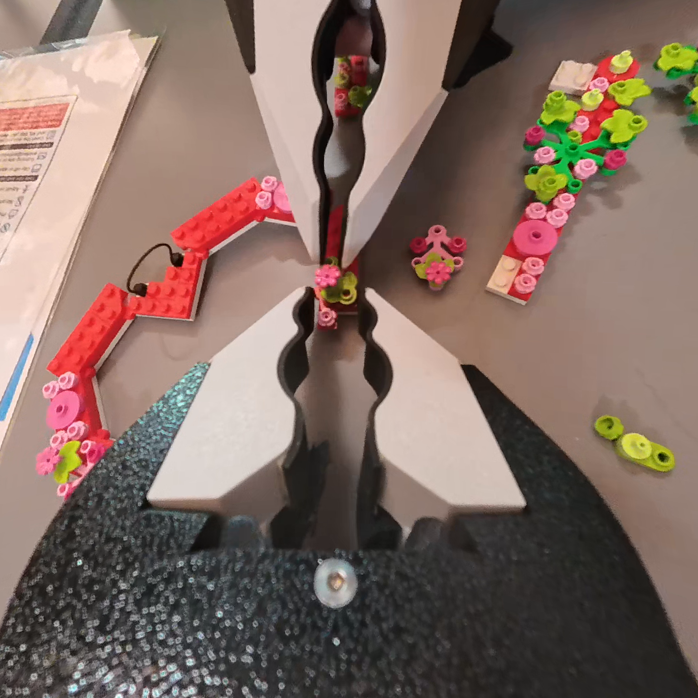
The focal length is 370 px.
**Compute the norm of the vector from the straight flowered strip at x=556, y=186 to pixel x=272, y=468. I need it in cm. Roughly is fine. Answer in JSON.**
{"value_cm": 15}

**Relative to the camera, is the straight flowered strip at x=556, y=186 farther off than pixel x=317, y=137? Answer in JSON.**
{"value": true}

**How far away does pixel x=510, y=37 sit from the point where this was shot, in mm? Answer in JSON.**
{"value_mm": 192}

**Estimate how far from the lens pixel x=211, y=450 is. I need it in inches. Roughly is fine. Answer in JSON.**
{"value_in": 3}

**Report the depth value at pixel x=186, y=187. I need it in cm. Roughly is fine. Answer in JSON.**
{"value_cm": 20}

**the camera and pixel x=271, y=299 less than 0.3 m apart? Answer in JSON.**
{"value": true}

